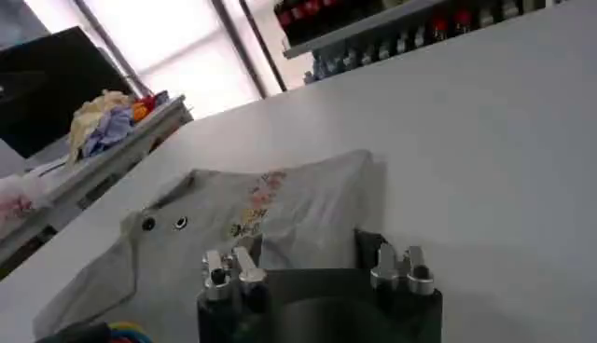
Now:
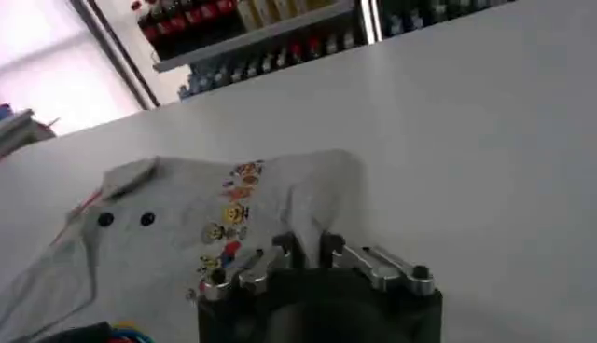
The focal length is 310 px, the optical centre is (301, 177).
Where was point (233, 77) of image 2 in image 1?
[363, 61]
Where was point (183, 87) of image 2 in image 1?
[308, 73]
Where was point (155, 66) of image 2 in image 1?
[284, 53]
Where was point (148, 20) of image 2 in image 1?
[283, 6]
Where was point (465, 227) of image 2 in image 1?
out of view
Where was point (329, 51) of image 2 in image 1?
[483, 24]
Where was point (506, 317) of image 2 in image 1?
out of view
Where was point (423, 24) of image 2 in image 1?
out of view
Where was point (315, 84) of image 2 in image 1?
[556, 36]
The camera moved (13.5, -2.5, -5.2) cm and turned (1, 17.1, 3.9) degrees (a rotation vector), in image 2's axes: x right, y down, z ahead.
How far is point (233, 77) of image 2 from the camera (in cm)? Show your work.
Same point in image 1: (363, 61)
Lens distortion: small
Without the rotation = (363, 61) rotated by (-1, -17.1, -3.9) degrees = (262, 68)
Disparity in x = 262 − 233 = 29 px
Pixels from centre = 262 − 301 = -39 px
Depth = (focal length × move right − pixels from centre × move ahead) ÷ disparity = (310 × 13.5 − (-39) × (-5.2)) ÷ 29 = (4185 − 202.8) ÷ 29 = 3982.2 ÷ 29 = 137.3 cm
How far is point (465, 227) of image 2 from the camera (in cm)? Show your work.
Same point in image 1: out of view, so can't triangulate
Depth ≈ 20.1 cm
